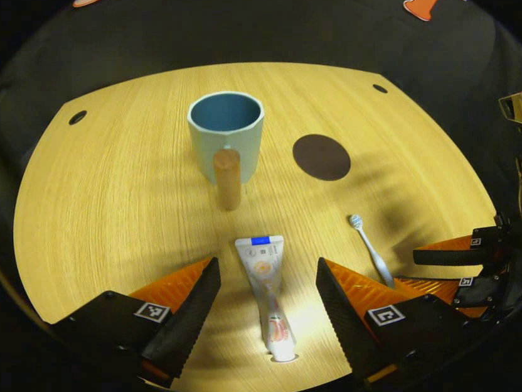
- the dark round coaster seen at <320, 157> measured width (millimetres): 94
